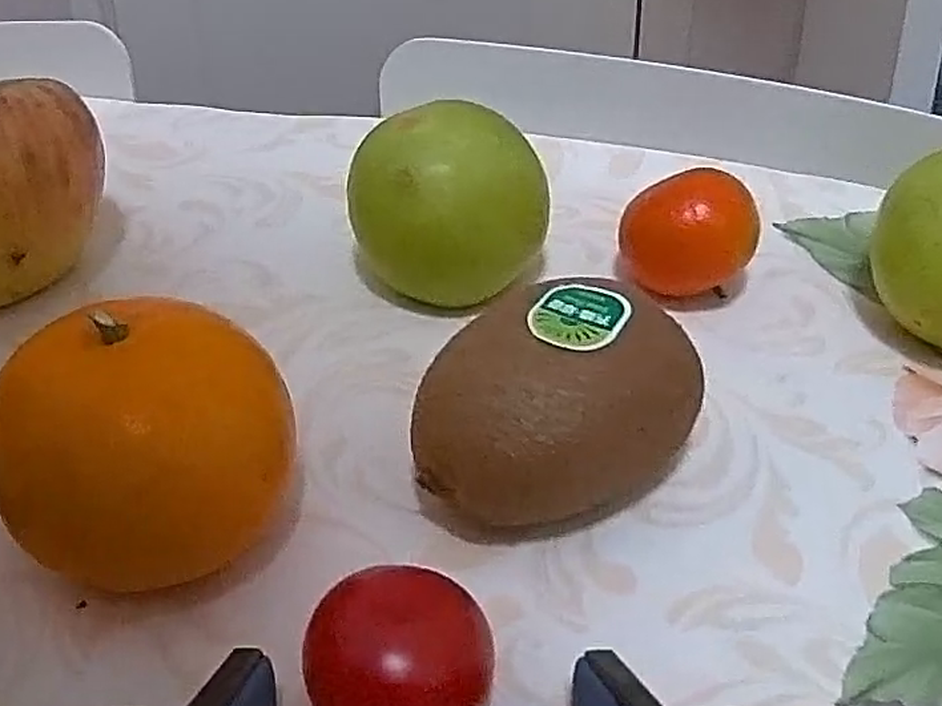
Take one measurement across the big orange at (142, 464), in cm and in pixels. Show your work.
Physical size ≈ 5.5 cm
Edges: (119, 300), (160, 587)
Size in pixels = sqrt((160 - 119)^2 + (587 - 300)^2) = 290 px
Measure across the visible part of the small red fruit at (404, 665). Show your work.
Physical size ≈ 2.8 cm
Edges: (302, 665), (492, 665)
Size in pixels = 492 - 302 = 190 px
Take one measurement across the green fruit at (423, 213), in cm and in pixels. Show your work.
Physical size ≈ 5.1 cm
Edges: (357, 238), (543, 170)
Size in pixels = sqrt((543 - 357)^2 + (238 - 170)^2) = 198 px
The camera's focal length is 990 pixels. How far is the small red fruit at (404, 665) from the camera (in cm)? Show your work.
Depth = focal length * physical size / size in pixels = 990 * 2.8 / 190 = 14.6 cm
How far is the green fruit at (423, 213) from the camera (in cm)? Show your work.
Depth = focal length * physical size / size in pixels = 990 * 5.1 / 198 = 25.5 cm
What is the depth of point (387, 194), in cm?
24.3
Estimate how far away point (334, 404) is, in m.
0.235
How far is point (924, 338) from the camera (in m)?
0.239
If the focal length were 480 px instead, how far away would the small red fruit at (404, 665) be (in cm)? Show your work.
Depth = focal length * physical size / size in pixels = 480 * 2.8 / 190 = 7.1 cm
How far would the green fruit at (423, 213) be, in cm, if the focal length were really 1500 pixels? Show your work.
Depth = focal length * physical size / size in pixels = 1500 * 5.1 / 198 = 38.6 cm
